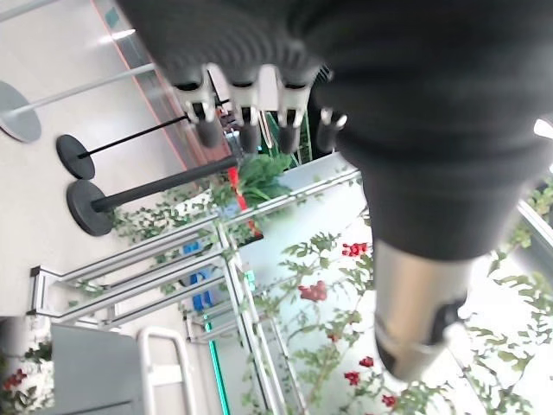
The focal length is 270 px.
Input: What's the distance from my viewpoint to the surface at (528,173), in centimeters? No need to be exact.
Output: 6 centimeters.
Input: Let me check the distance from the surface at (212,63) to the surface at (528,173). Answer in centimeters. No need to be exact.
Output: 10 centimeters.
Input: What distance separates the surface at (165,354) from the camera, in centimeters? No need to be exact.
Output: 152 centimeters.
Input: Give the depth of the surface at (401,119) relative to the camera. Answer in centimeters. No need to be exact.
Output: 6 centimeters.
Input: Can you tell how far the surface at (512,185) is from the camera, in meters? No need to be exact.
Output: 0.06 meters.
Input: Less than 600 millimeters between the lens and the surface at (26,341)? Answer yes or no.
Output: Yes.
